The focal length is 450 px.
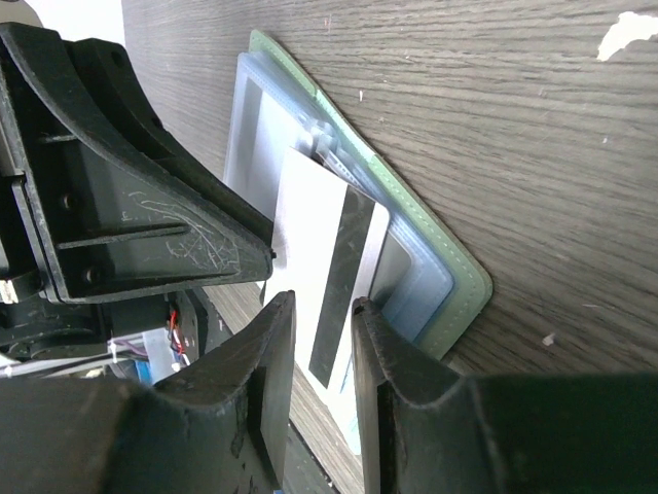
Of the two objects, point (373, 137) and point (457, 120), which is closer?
point (457, 120)

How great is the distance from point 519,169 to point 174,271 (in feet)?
0.44

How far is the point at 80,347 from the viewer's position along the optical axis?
0.37 m

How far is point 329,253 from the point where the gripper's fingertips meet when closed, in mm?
22

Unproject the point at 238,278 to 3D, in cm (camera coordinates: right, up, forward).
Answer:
(-3.6, -1.2, 17.6)

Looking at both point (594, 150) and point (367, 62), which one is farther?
point (367, 62)

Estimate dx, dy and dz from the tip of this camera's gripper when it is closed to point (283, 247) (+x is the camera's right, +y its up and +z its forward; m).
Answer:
(-0.017, 0.020, 0.038)

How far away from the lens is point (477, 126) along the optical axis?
10.9cm

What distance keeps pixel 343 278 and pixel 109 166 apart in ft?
0.32

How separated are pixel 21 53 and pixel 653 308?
0.19 m

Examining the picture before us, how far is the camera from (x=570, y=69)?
8.8 cm

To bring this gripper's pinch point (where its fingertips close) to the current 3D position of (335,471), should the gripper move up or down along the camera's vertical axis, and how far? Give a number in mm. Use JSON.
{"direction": "down", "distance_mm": 83}

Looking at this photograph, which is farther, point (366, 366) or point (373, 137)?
point (373, 137)

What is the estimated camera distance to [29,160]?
15.7cm

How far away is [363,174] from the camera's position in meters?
0.15

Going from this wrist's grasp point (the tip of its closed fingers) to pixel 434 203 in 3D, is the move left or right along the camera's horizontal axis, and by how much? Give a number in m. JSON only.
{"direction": "right", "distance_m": 0.032}

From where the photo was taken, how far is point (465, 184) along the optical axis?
4.53 inches

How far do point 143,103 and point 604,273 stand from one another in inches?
7.43

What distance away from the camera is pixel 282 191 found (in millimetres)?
181

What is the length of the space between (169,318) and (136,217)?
267 mm

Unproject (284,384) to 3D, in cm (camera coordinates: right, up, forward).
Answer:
(-1.1, -3.5, 11.1)

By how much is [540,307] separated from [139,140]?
16.5 cm

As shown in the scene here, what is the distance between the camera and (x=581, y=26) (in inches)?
3.35

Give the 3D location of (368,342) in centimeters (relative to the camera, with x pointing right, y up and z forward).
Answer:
(0.9, -2.2, 10.1)

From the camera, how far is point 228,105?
259 mm

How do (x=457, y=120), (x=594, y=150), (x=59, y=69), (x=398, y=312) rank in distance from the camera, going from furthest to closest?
(x=59, y=69), (x=398, y=312), (x=457, y=120), (x=594, y=150)

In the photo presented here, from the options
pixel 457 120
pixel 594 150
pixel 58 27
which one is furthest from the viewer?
pixel 58 27
